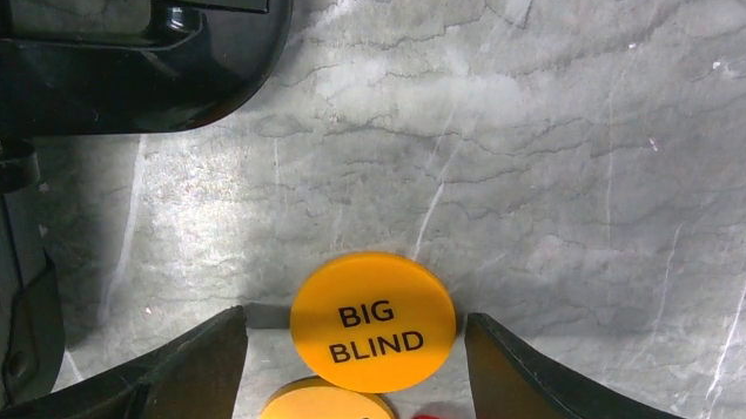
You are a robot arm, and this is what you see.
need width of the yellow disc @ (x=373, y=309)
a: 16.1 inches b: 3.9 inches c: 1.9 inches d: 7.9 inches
c
